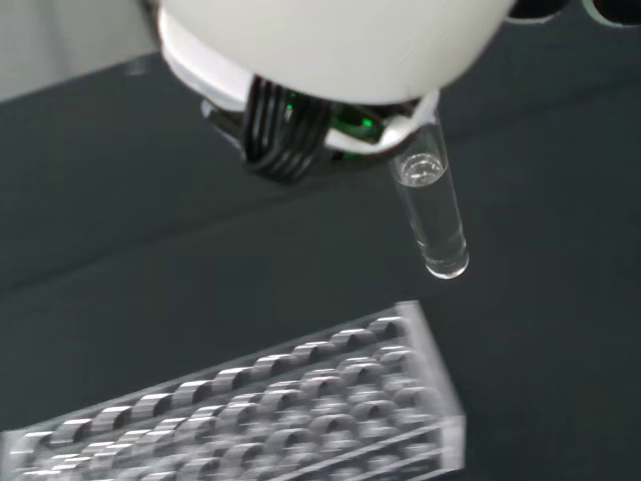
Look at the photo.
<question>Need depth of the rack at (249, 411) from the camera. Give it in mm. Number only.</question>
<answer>425</answer>
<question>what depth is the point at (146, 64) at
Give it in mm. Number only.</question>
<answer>751</answer>
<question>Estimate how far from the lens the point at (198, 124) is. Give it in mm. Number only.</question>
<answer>656</answer>
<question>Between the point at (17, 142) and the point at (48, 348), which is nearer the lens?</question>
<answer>point at (48, 348)</answer>
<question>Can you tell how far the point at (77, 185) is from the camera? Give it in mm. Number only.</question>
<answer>618</answer>
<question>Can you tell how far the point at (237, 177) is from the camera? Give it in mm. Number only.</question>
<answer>591</answer>
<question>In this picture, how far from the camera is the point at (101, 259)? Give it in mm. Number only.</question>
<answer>546</answer>
